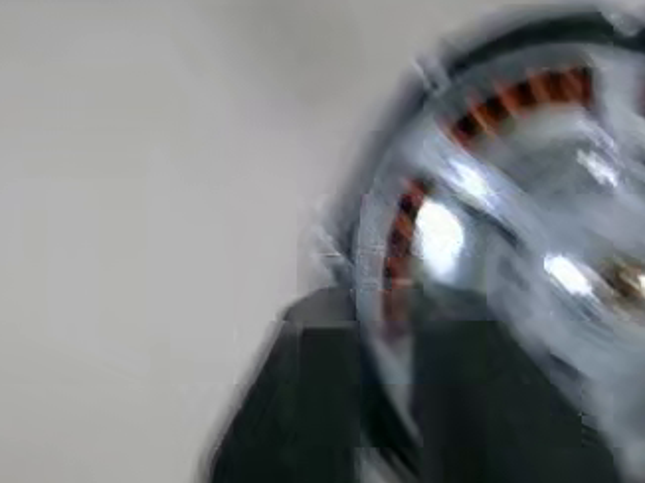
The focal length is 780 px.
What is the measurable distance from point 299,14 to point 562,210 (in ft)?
0.286

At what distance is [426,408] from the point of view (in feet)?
0.286

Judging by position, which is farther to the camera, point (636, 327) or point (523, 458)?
point (636, 327)

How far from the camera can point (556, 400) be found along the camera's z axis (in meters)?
0.077

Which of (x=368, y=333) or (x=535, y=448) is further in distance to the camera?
(x=368, y=333)

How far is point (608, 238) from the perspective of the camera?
0.109 m

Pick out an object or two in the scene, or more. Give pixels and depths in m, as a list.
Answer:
- motor housing (614, 274): 0.108 m

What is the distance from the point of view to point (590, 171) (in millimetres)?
110

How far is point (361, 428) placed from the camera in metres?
0.072

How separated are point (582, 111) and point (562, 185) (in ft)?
0.036

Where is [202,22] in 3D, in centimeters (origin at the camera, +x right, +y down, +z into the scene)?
(-2.6, -4.8, 17.0)

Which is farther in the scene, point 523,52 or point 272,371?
point 523,52

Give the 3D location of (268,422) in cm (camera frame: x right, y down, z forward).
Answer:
(-0.5, 1.7, 7.4)

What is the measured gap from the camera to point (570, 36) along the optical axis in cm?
11.2

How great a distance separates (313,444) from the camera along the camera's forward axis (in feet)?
0.231

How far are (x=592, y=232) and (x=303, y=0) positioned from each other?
9.3cm

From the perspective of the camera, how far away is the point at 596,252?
0.108 m

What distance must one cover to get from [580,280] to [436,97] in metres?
0.032
